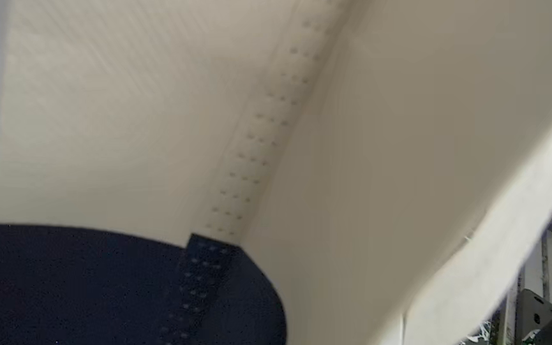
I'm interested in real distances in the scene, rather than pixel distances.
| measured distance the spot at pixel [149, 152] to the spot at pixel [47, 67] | 2.0 centimetres |
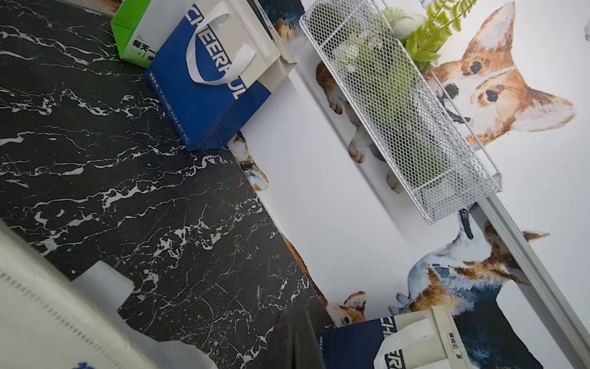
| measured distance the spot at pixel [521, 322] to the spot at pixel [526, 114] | 36.8 centimetres |
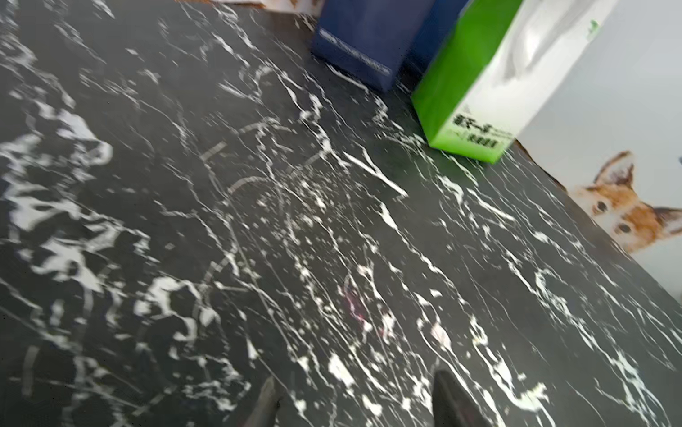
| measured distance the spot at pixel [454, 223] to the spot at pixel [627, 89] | 39.0 centimetres |
